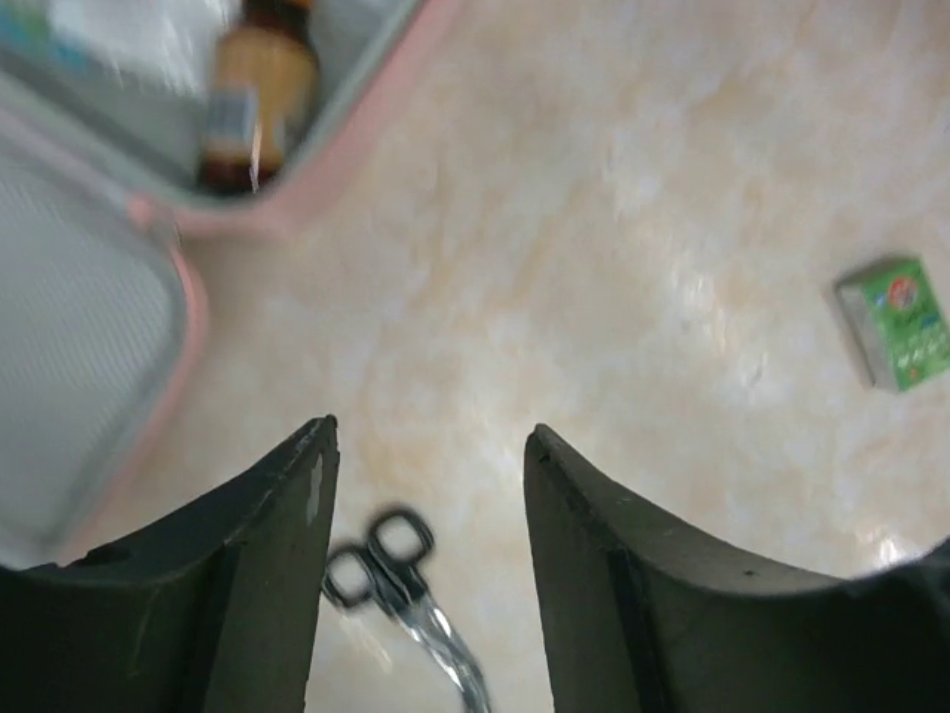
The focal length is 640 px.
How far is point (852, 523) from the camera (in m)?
0.332
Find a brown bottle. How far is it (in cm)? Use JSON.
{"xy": [267, 60], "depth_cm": 25.5}
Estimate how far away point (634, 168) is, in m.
0.312
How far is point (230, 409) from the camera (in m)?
0.317
